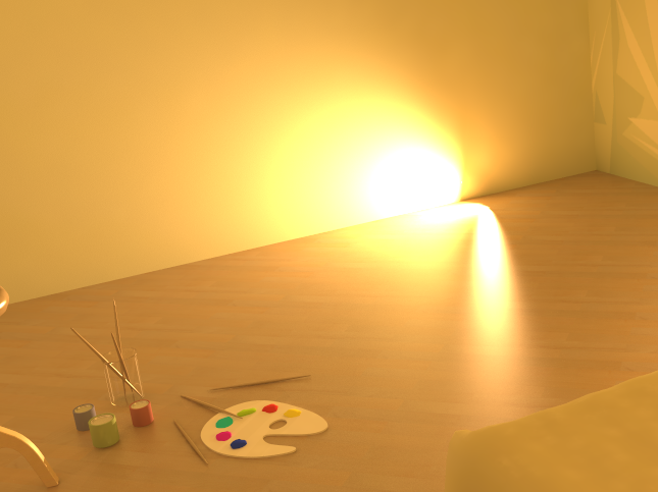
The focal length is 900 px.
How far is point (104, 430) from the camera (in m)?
2.553
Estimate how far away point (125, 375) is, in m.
2.774
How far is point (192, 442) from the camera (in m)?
2.551
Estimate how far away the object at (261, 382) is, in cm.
287.5
